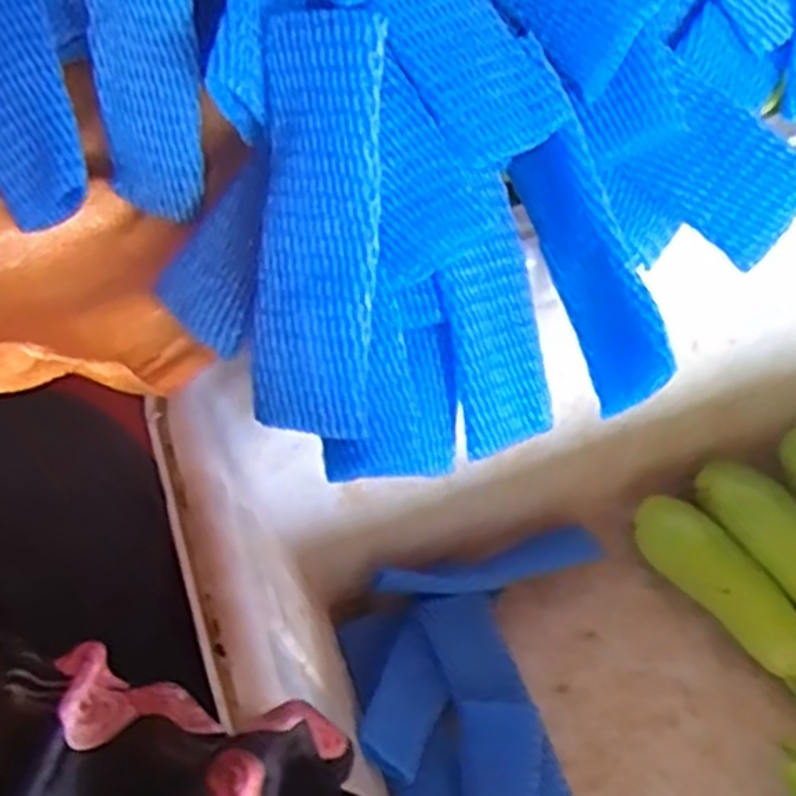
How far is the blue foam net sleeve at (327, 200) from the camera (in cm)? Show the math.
Opposite edges: (330, 9), (309, 433)
Physical size ≈ 19.6 cm
Size in the image = sqrt((330 - 309)^2 + (433 - 9)^2) = 425 px
Focal length ≈ 950 px
Depth = focal length * physical size / size in the image = 950 * 19.6 / 425 = 43.8 cm
